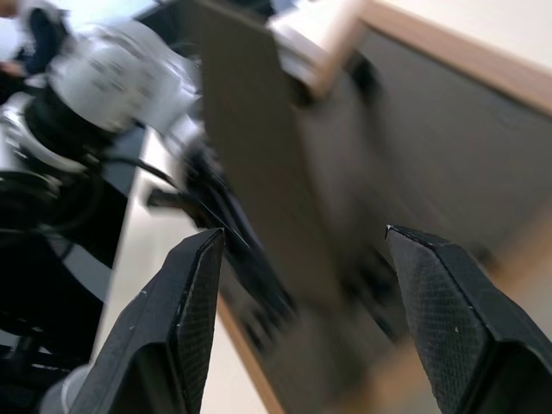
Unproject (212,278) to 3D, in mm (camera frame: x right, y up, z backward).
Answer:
(-14, -17, -81)

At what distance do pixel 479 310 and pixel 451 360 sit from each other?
0.014 m

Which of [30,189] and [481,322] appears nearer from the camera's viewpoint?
[481,322]

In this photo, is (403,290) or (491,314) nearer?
(491,314)

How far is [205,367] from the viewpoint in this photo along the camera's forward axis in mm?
75

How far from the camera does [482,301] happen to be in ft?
0.206

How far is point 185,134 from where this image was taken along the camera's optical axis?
9.39 inches

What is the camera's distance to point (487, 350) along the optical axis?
5.7 centimetres

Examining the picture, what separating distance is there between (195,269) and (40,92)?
0.821ft

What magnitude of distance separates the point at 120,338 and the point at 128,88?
0.707 ft

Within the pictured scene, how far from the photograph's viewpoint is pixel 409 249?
89 mm

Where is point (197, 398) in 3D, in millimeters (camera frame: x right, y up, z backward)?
(-15, -40, -70)

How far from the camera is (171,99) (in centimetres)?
24.5

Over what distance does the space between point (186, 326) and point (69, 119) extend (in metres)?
0.238

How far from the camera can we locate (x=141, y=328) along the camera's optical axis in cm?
6.0

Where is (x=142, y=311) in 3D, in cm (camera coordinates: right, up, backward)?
(-2.4, -2.0, -6.4)

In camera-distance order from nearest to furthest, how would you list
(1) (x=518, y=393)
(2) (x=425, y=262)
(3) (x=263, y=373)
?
(1) (x=518, y=393) < (2) (x=425, y=262) < (3) (x=263, y=373)

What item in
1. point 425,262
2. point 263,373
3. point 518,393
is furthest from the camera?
point 263,373

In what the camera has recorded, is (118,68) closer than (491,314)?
No

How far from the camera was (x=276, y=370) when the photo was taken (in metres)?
0.187

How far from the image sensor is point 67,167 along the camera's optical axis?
0.884ft

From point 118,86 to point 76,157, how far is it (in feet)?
0.245

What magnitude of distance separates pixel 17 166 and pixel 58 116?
0.197ft
